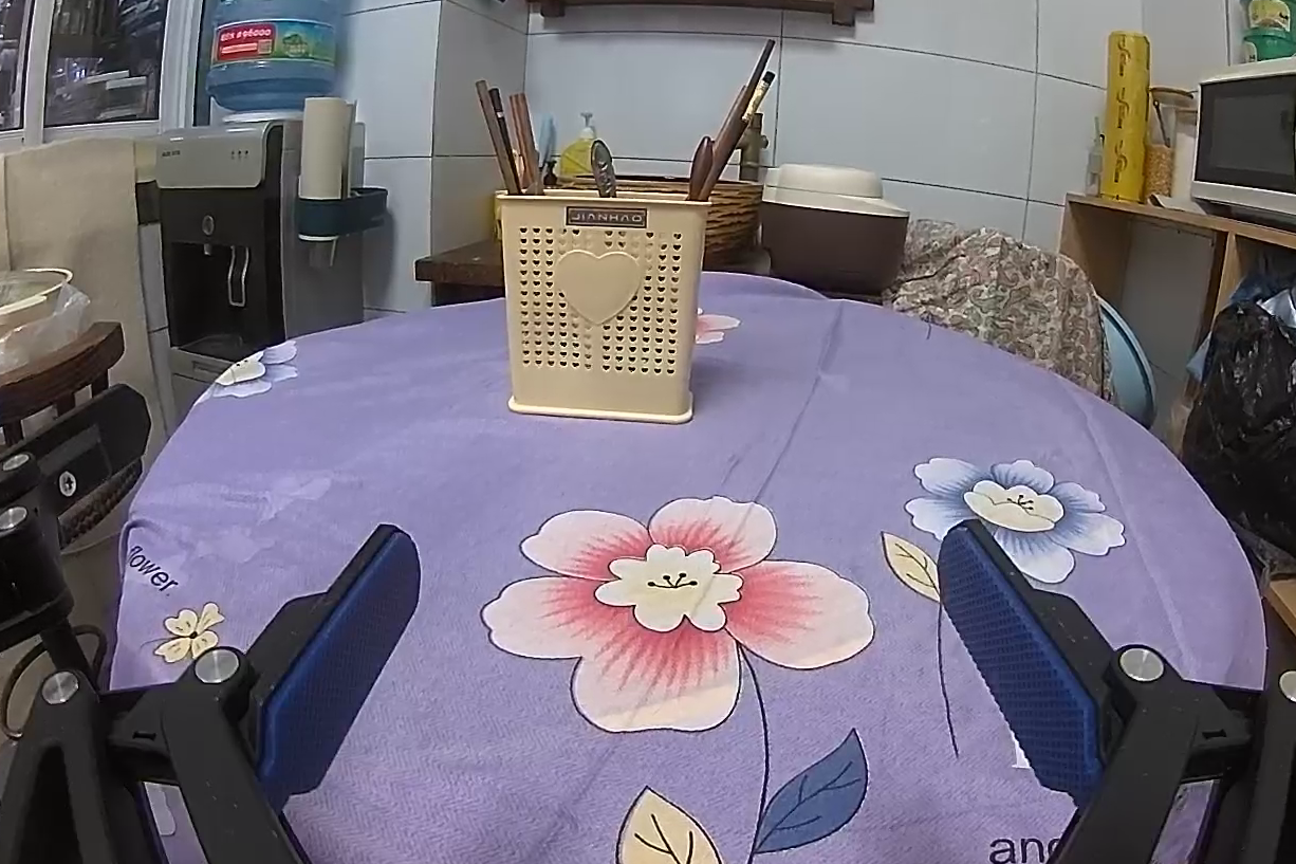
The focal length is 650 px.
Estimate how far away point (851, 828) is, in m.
0.155
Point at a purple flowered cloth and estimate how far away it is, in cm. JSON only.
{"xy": [680, 758], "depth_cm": 18.5}
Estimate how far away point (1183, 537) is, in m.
0.295
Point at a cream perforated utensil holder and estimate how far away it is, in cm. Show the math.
Pixel: (604, 276)
Edge pixels: (507, 305), (696, 310)
Apparent span = sqrt((696 - 507)**2 + (310 - 305)**2) = 189 px
Real span ~ 12.9 cm
Distance = focal length * real span / apparent span = 650 * 12.9 / 189 = 44.4 cm
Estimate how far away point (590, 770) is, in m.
0.178
